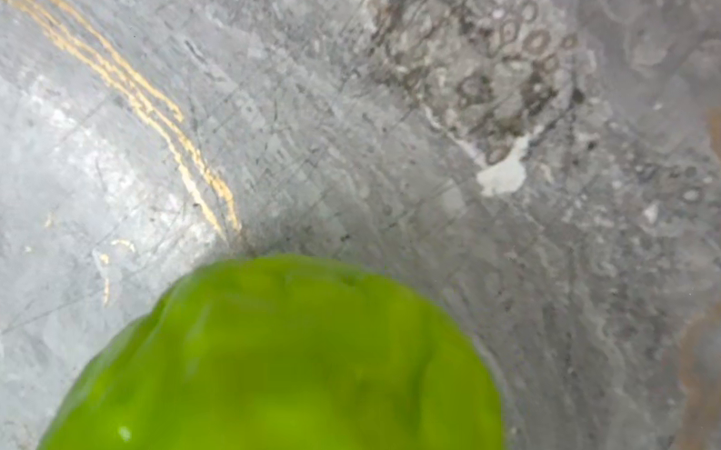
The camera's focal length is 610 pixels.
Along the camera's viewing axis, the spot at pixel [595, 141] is 0.116 meters out.
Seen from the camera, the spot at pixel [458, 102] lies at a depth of 0.116 meters.
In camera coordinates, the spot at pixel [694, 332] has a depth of 0.122 meters.
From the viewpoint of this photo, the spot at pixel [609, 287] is 0.121 meters away.
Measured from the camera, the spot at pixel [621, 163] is 0.116 meters away.
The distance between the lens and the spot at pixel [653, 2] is 0.111 meters.
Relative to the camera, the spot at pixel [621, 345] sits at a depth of 0.123 meters.
